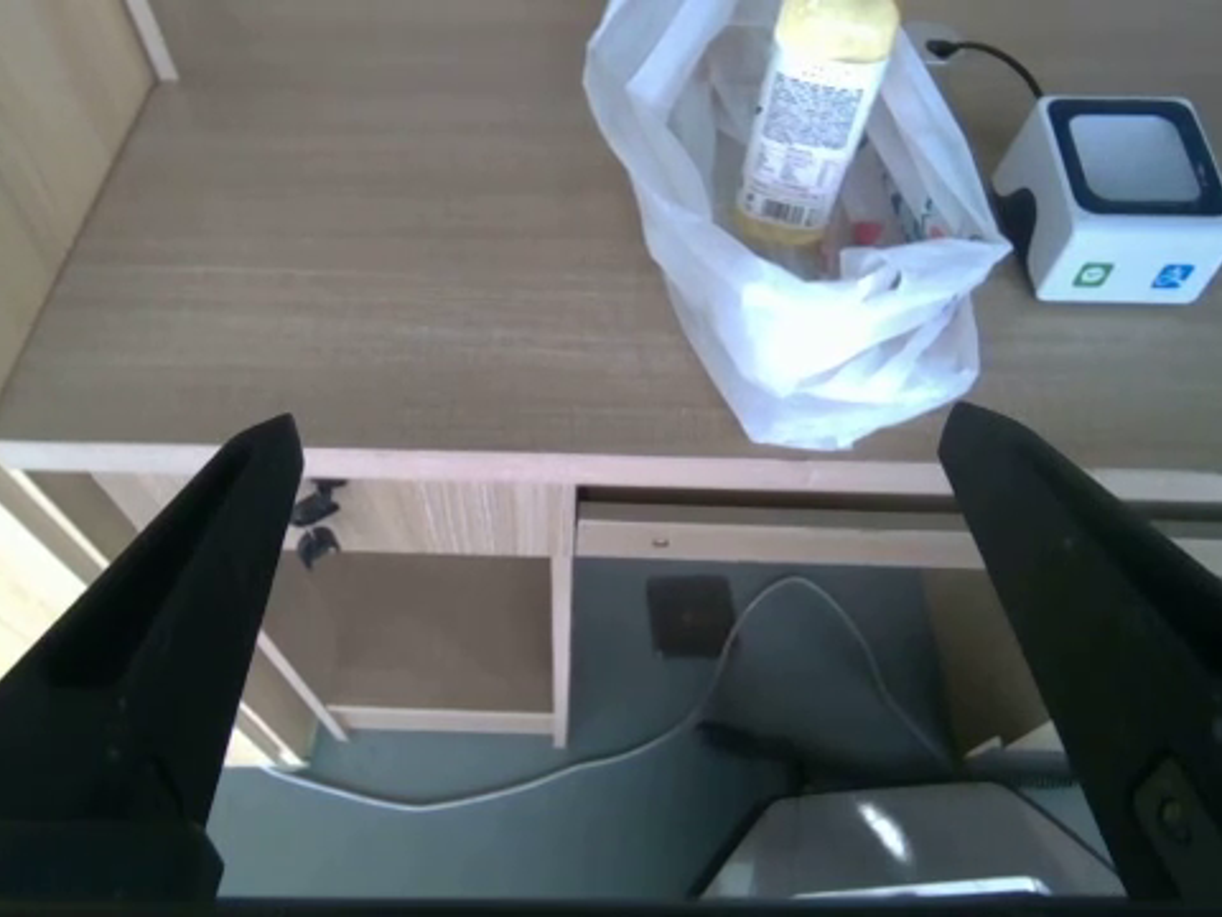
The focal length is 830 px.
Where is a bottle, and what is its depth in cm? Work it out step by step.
Pixel: (798, 149)
Opposite edges: (758, 105), (861, 134)
Apparent size = √((861 - 758)² + (134 - 105)²) = 107 px
Physical size ≈ 5.5 cm
Depth = focal length · physical size / apparent size = 830 · 5.5 / 107 = 42.7 cm
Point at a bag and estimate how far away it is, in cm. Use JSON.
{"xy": [841, 355], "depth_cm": 36.2}
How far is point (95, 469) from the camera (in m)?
0.44
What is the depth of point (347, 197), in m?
0.52
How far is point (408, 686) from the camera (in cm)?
92.3
